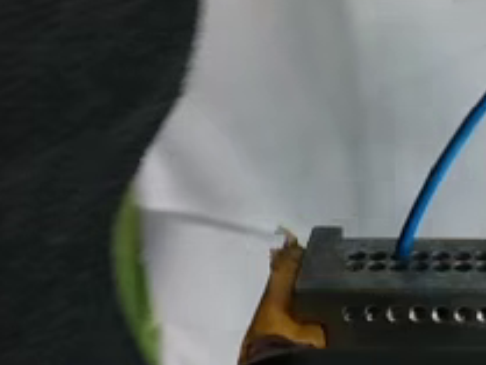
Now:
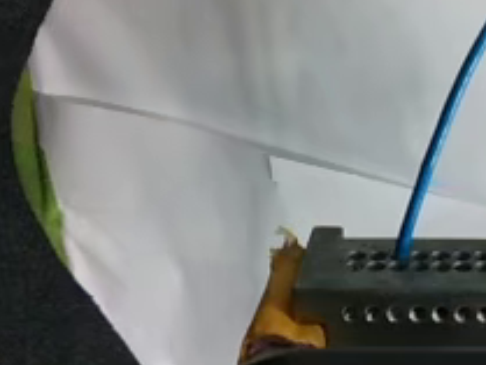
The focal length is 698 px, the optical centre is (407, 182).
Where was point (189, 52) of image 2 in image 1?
[307, 176]
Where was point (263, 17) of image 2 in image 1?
[391, 147]
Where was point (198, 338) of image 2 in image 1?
out of view
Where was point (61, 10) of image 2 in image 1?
[174, 129]
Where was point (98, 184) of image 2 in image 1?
[198, 301]
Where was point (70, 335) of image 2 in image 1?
out of view
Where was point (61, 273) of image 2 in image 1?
out of view
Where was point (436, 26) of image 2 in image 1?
out of view
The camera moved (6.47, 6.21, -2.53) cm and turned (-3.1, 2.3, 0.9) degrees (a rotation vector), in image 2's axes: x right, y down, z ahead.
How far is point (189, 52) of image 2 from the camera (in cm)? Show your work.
Same point in image 1: (307, 176)
Lens distortion: small
Corrected for the turn = (307, 176) rotated by (3.1, -2.3, -0.9) degrees = (278, 140)
Shift in x = 278 − 189 = 89 px
Pixels from centre = 278 − 407 = -129 px
Depth = (focal length × move right − pixels from centre × move ahead) / shift = (698 × 6.47 − (-129) × (-2.53)) / 89 = (4516.06 − 326.37) / 89 = 4189.69 / 89 = 47.1 cm
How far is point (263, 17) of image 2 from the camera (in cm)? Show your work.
Same point in image 1: (391, 147)
Lens distortion: small
Corrected for the turn = (391, 147) rotated by (3.1, -2.3, -0.9) degrees = (362, 109)
Shift in x = 362 − 263 = 99 px
Pixels from centre = 362 − 407 = -45 px
Depth = (focal length × move right − pixels from centre × move ahead) / shift = (698 × 6.47 − (-45) × (-2.53)) / 99 = (4516.06 − 113.85) / 99 = 4402.21 / 99 = 44.5 cm
